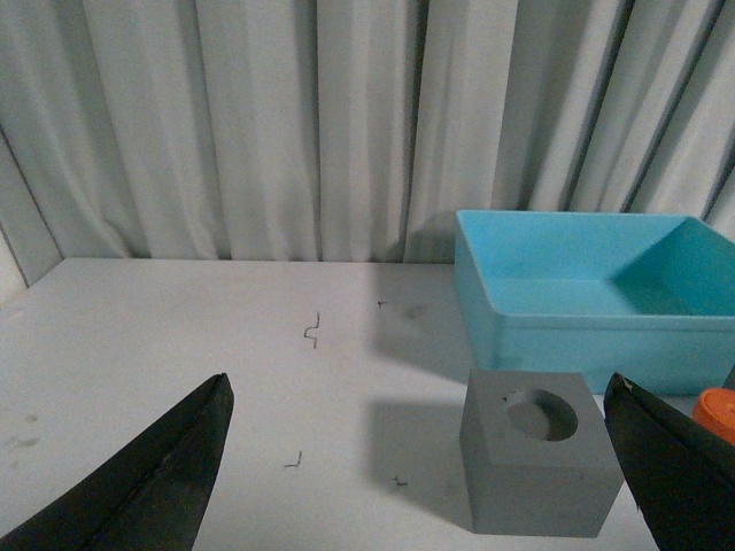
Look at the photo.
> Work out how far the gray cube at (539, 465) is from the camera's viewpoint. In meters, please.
approx. 0.289 meters
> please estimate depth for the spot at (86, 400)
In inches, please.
approx. 17.6 inches
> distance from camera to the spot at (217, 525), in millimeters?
approx. 340 millimeters
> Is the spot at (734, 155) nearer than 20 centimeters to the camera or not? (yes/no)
no
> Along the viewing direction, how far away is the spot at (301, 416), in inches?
approx. 17.0 inches
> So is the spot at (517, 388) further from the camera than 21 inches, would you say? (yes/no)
no
